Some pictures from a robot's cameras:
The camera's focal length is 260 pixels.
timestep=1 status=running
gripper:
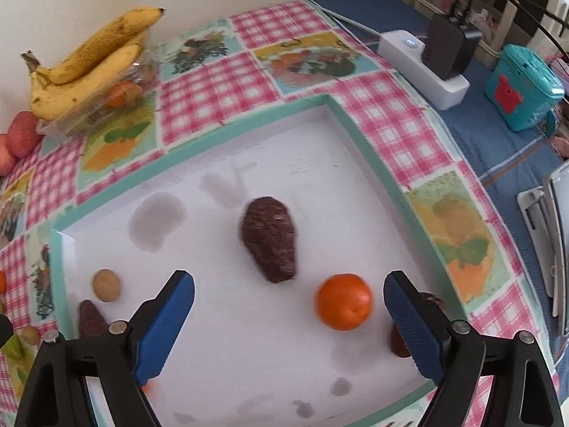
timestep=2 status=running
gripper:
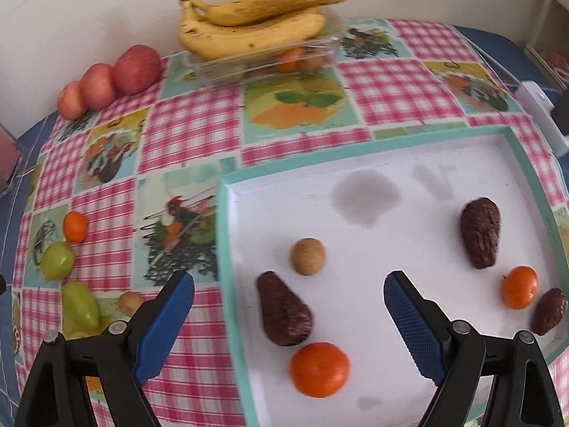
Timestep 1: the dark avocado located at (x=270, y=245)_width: 3.2 cm
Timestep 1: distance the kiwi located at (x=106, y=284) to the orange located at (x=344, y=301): 17.3 cm
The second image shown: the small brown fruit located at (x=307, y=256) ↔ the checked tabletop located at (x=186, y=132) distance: 18.9 cm
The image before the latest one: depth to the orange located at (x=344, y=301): 13.7 cm
